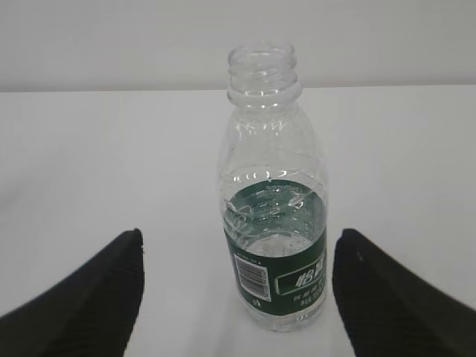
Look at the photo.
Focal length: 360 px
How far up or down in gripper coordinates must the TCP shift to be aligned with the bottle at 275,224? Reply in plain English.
Go 1.1 inches down.
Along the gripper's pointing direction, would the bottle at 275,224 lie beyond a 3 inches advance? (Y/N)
N.
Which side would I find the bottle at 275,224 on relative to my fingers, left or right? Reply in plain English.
For the bottle at 275,224, it's right.
